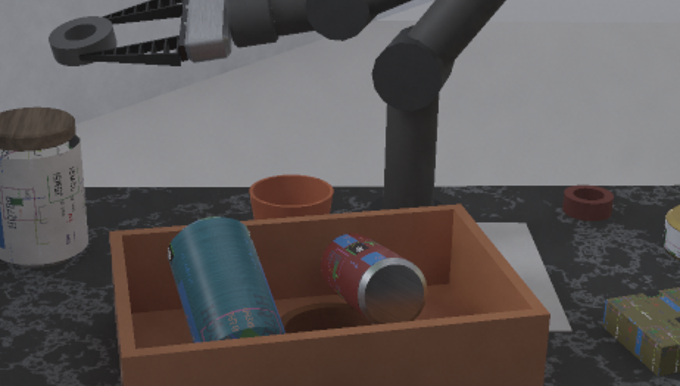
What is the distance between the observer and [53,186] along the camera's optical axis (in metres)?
0.993

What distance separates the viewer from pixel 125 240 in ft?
2.990

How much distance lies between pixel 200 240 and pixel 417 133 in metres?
0.261

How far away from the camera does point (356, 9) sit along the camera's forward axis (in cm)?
104.7

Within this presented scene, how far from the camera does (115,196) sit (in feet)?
3.851

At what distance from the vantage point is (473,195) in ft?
3.916

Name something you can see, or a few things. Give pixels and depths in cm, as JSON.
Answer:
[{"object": "jar", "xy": [221, 282], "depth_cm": 81.3}]

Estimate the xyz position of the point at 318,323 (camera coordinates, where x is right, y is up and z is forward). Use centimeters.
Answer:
(-1.7, -10.5, 90.7)

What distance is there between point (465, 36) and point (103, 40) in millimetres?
347

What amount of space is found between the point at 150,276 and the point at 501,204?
0.410 m

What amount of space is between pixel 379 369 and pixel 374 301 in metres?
0.055

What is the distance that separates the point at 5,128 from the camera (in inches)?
38.77

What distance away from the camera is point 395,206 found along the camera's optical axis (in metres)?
1.044

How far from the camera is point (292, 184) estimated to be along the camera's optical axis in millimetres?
1027

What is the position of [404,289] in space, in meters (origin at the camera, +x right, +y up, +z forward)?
(0.047, -0.070, 0.821)
